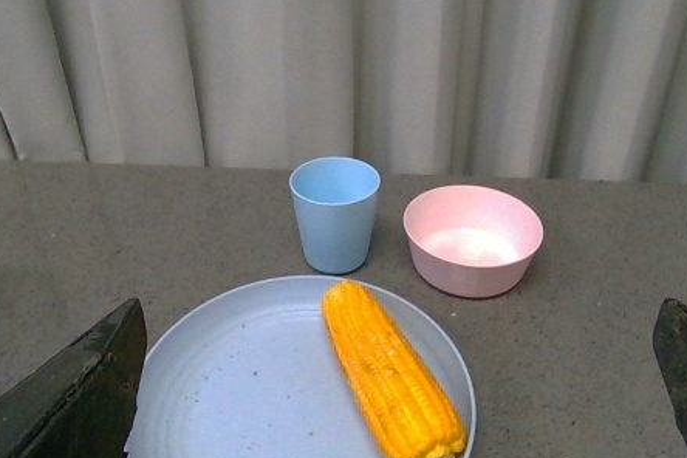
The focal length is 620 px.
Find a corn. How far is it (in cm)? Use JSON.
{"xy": [392, 378], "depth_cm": 38.3}
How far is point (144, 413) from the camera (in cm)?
40.0
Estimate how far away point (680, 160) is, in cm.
69.5
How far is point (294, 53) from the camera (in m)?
0.62
